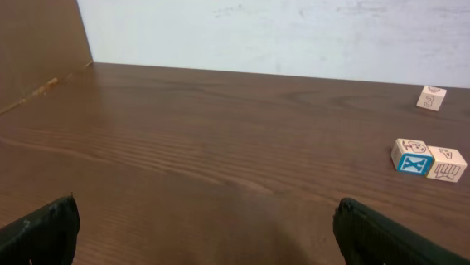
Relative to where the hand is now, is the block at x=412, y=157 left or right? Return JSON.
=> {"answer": "right"}
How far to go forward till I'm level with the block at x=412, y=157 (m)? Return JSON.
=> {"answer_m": 0.193}
